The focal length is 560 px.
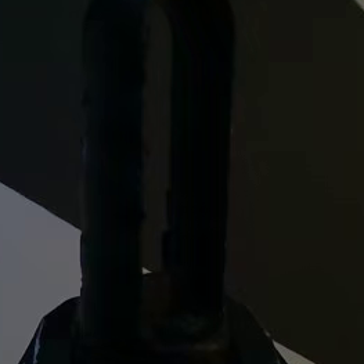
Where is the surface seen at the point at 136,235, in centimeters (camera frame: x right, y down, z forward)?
(-0.6, 0.7, 6.9)

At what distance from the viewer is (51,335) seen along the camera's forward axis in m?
0.078

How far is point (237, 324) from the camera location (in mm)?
84

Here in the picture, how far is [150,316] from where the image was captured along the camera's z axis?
0.246 feet

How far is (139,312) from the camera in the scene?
0.072 meters

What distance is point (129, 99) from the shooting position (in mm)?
67

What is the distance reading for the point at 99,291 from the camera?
6.9 centimetres

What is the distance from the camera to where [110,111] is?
66mm

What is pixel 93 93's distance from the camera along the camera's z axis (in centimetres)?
6.7

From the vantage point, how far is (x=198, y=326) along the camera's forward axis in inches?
3.01
